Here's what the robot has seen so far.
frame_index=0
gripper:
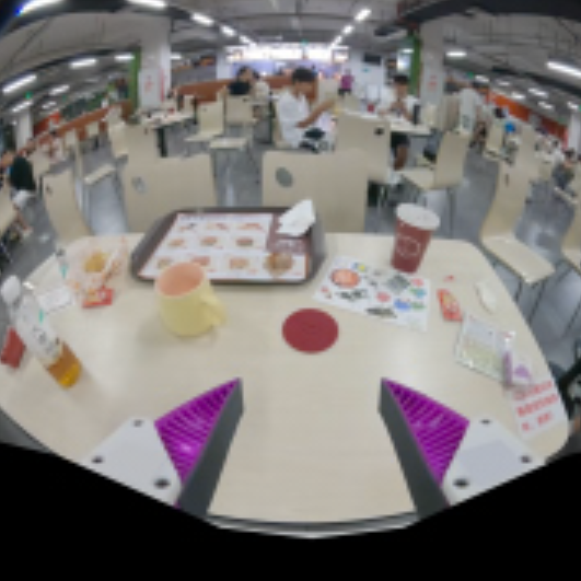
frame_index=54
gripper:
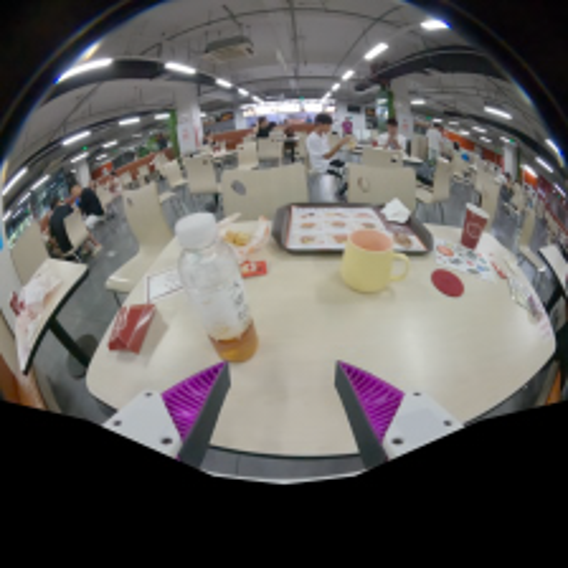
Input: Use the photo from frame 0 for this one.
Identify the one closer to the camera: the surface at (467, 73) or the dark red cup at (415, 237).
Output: The dark red cup at (415, 237).
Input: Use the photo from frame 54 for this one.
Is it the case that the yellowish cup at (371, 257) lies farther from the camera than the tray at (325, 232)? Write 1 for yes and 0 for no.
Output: 0
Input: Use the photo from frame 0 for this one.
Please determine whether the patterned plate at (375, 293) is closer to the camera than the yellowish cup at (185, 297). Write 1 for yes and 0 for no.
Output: 0
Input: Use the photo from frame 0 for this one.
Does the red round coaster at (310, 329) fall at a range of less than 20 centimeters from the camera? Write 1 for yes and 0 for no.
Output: 0
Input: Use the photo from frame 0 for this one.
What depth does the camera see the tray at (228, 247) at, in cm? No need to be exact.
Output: 62 centimeters.
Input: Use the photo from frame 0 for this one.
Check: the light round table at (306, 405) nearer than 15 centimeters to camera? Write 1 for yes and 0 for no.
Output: 0
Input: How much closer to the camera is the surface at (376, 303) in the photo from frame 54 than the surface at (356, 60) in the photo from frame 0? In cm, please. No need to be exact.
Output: 503 centimeters.
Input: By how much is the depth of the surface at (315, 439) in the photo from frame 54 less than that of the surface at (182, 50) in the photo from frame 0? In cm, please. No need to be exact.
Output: 500 centimeters.
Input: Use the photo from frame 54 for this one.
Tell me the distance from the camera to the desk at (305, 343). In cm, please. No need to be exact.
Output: 32 centimeters.
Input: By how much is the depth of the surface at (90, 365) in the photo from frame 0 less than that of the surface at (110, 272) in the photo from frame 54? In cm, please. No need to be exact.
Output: 169 centimeters.
